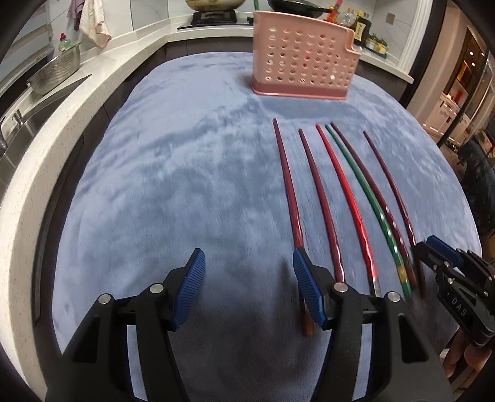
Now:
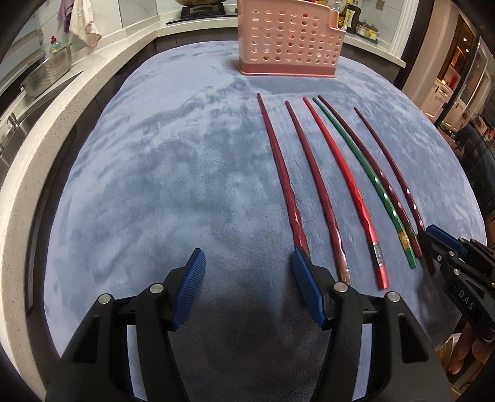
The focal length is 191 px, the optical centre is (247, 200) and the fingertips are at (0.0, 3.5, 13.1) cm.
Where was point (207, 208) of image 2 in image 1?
[221, 244]
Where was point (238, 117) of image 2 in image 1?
[252, 145]
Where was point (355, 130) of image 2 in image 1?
[365, 161]
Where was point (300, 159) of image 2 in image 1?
[311, 195]
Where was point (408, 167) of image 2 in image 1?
[412, 199]
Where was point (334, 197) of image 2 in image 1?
[341, 234]
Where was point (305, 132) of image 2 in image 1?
[317, 165]
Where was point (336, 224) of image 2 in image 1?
[341, 260]
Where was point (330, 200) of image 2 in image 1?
[337, 237]
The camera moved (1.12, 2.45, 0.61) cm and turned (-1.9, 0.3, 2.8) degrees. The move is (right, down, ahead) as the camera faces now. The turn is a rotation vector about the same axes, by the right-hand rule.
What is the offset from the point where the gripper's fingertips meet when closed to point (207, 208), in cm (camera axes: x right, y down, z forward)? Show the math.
In image 1: (221, 244)
Lens distortion: small
With the camera's turn undone = (221, 244) rotated by (1.9, -0.3, -2.8) degrees = (222, 239)
Parallax in y = 239 - 208 = 31 px
Pixels from centre = 239 - 200 = 39 px
Depth = (focal length * move down - pixels from centre * move ahead) / parallax = (191 * 2.45 - 39 * 0.61) / 31 = (467.95 - 23.79) / 31 = 444.16 / 31 = 14.3 cm
Right of the camera = (x - centre x) * depth / focal length = (207 - 247) * 14.3 / 191 = -3.0 cm
Down from the camera = (y - centre y) * depth / focal length = (208 - 200) * 14.3 / 191 = 0.6 cm
From the fingertips = (right, down, depth) - fingertips = (-3.0, 0.6, 14.3) - (0.0, 3.5, 13.1) = (-3.0, -2.9, 1.2) cm
Between the fingers? no
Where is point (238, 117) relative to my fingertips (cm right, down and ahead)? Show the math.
In image 1: (252, 145)
Lens distortion: too large to triangulate
Estimated depth ~ 19.8 cm
Right of the camera ~ -1.0 cm
Down from the camera ~ -9.3 cm
From the fingertips = (right, down, depth) - fingertips = (-1.0, -9.3, 19.8) - (0.0, 3.5, 13.1) = (-1.0, -12.8, 6.7) cm
Between the fingers? no
